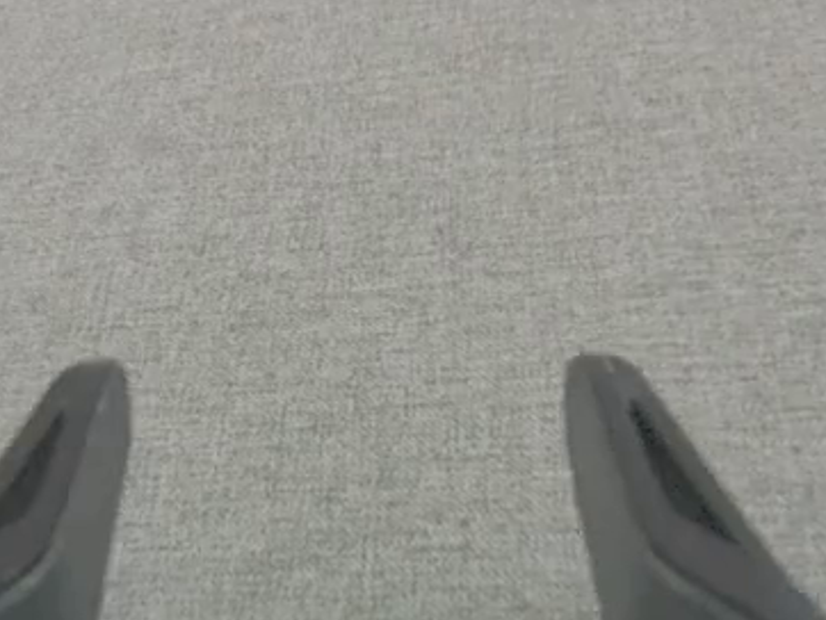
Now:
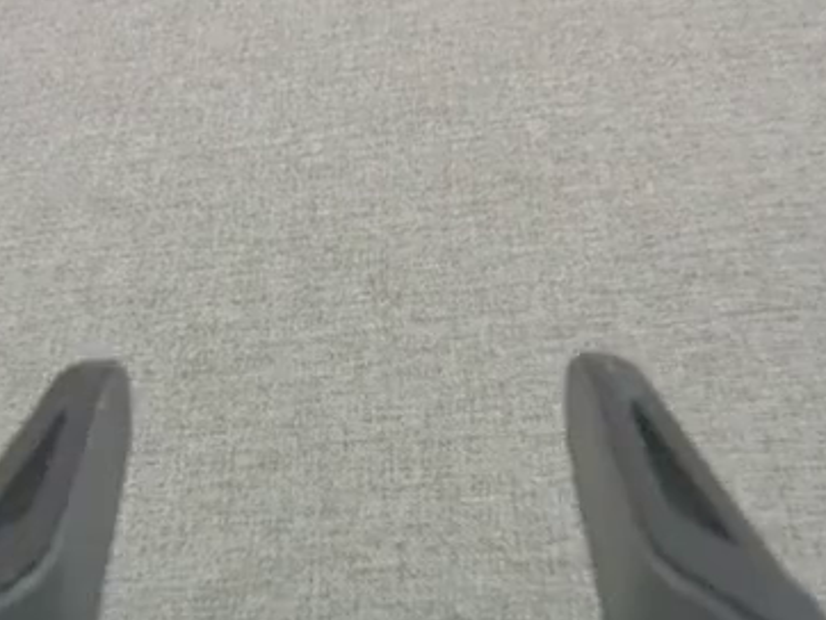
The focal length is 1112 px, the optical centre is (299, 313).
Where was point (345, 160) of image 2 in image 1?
[415, 100]
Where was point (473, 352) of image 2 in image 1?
[550, 311]
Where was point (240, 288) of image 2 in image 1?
[297, 236]
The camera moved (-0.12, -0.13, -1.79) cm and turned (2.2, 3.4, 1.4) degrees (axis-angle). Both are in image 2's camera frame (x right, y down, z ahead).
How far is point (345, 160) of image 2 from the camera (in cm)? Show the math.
In image 1: (415, 100)
Lens distortion: small
Without the rotation = (415, 100) rotated by (-2.2, -3.4, -1.4) degrees = (343, 143)
Disparity in y = 143 - 160 = -17 px
Pixels from centre = 143 - 313 = -170 px
Depth = (focal length × move down - pixels from centre × move ahead) / disparity = (1112 × (-0.13) - (-170) × (-1.79)) / (-17) = (-144.56 - 304.3) / (-17) = -448.86 / (-17) = 26.4 cm
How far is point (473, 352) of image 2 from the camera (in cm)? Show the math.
In image 1: (550, 311)
Lens distortion: small
Without the rotation = (550, 311) rotated by (-2.2, -3.4, -1.4) degrees = (482, 348)
Disparity in x = 482 - 473 = 9 px, too small to triangulate
Estimated depth ≈ 20.9 cm
